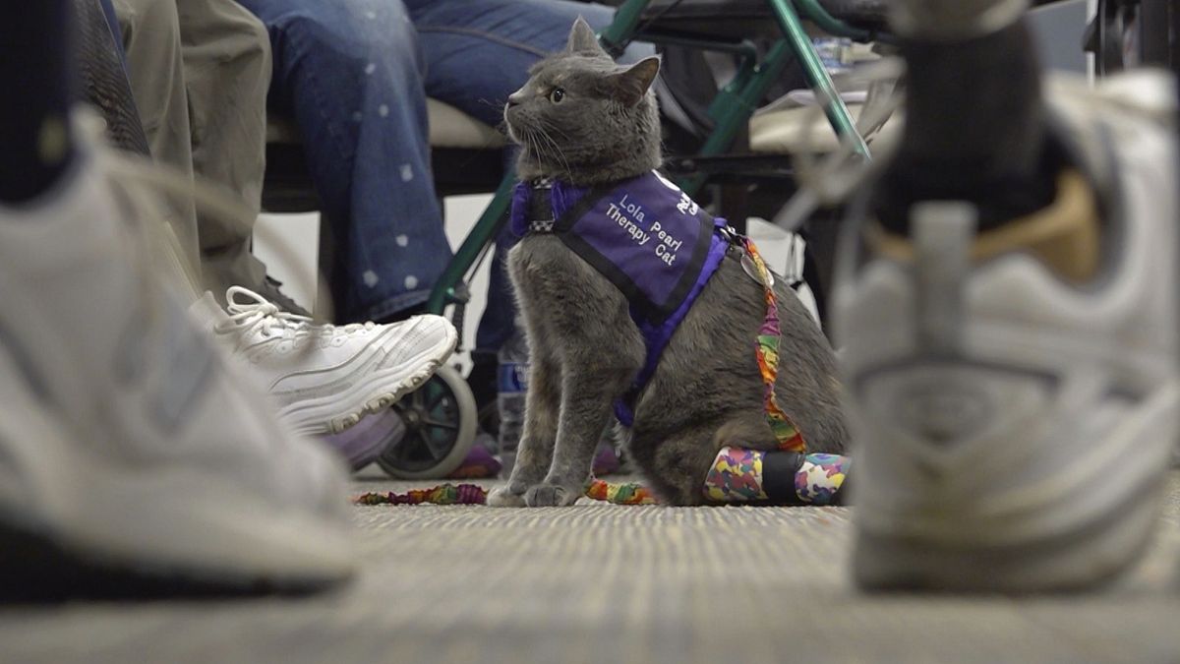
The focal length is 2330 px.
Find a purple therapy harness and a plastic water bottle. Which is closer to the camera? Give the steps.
Purple therapy harness: pixel (633, 250), depth: about 192.2 cm
Plastic water bottle: pixel (511, 397), depth: about 241.2 cm
Compare the depths: 192.2 < 241.2
Answer: purple therapy harness
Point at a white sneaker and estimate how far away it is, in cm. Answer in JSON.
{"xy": [326, 359], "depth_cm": 195.0}
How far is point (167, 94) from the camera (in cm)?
206.6
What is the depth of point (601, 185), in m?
1.99
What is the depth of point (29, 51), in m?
1.10
